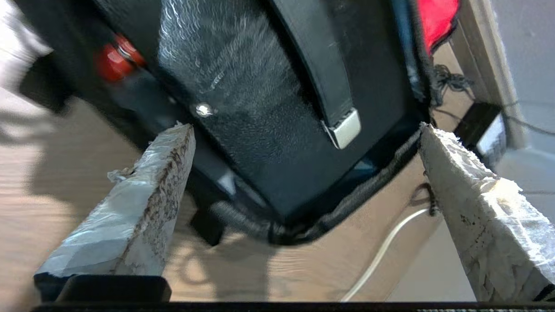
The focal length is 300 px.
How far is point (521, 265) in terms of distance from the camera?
0.067m

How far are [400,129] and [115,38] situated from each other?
0.787 ft

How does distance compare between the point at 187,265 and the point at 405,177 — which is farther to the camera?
the point at 405,177

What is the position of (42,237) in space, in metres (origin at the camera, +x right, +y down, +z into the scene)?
(-0.244, 0.085, 0.306)

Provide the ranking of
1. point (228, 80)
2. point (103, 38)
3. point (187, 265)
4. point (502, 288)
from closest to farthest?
point (502, 288)
point (103, 38)
point (228, 80)
point (187, 265)

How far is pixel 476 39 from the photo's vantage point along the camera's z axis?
0.478 metres

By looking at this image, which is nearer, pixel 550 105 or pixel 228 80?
pixel 228 80

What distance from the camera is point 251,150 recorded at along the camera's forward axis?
0.704 ft

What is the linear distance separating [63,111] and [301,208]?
0.240 m

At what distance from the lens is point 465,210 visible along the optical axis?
0.291 ft

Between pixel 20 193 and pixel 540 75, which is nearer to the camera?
pixel 20 193

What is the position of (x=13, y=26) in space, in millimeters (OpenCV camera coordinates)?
(-210, -103, 234)

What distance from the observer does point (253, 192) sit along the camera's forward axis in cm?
23.0

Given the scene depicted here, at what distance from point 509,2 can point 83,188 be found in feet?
1.904

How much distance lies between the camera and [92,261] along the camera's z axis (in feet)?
0.210

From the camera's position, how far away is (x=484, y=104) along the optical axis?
617mm

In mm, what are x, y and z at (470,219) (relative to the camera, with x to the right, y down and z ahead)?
(58, 19, 86)

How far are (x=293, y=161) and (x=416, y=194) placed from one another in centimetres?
53.3

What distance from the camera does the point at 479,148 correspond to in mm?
611

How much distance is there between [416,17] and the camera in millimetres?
227

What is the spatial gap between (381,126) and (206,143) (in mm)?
166

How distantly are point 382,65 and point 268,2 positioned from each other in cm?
12.0

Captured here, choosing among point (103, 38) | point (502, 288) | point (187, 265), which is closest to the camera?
point (502, 288)
